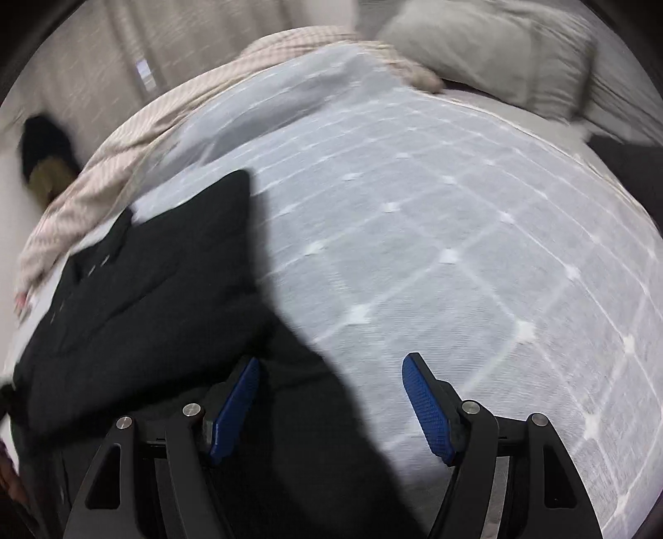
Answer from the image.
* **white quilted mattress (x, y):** x=456, y=249
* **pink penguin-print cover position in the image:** not visible
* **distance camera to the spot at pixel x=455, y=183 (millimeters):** 197
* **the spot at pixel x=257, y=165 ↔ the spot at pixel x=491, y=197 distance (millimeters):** 311
